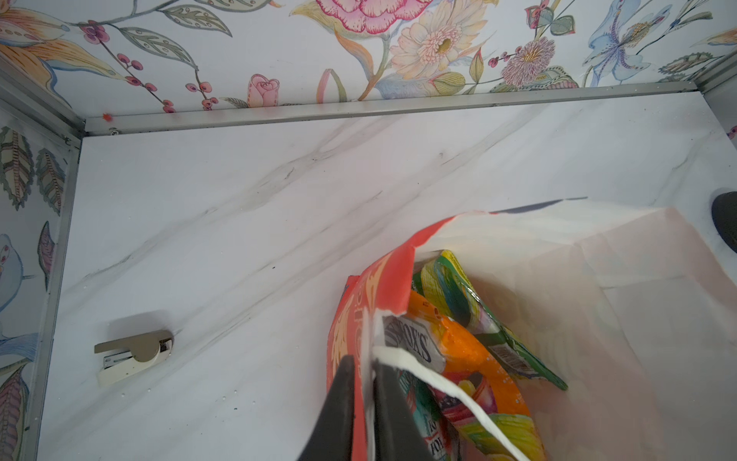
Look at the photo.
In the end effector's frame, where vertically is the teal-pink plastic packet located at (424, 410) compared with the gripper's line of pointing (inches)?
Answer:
According to the wrist camera, the teal-pink plastic packet located at (424, 410) sits relative to the claw's center line at 4.9 in down.
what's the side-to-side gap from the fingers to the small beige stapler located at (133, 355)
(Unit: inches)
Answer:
Lining my fingers up with the small beige stapler located at (133, 355) takes a sideways move of 9.3 in to the left.
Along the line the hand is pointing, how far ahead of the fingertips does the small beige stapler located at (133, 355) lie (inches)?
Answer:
The axial distance from the jaws to the small beige stapler located at (133, 355) is 4.6 in.
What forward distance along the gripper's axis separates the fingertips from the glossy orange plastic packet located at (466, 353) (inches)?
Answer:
In the gripper's forward direction, the gap from the tips to the glossy orange plastic packet located at (466, 353) measures 2.1 in.
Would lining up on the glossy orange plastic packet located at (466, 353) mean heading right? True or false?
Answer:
True
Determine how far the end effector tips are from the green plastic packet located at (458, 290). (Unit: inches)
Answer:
The green plastic packet located at (458, 290) sits 4.8 in from the gripper's fingertips.
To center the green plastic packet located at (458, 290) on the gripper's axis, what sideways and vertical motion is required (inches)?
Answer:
The in-plane displacement from the gripper axis to the green plastic packet located at (458, 290) amounts to 2.8 in to the right and 1.6 in down.
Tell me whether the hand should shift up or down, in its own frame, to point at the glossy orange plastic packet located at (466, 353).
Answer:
In the tool frame, pointing straight at the glossy orange plastic packet located at (466, 353) requires the gripper to move down.
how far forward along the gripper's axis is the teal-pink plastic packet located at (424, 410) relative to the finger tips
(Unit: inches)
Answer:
For the fingertips to be even with the teal-pink plastic packet located at (424, 410), the arm must advance 2.2 in.
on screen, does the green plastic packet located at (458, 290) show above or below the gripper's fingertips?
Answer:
The green plastic packet located at (458, 290) appears above the gripper's fingertips in the camera image.
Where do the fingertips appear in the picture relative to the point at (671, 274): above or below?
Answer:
In the picture, the fingertips are below the point at (671, 274).
